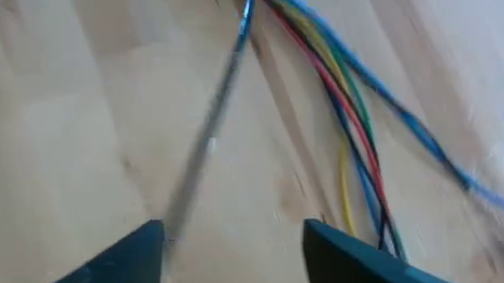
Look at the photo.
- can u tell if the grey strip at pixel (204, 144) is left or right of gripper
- Left, judging by the image.
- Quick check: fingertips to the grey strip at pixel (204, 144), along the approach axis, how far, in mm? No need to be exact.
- 87 mm in the pointing direction.
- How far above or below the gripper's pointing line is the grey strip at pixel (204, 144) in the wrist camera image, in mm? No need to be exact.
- 6 mm up in the wrist view.
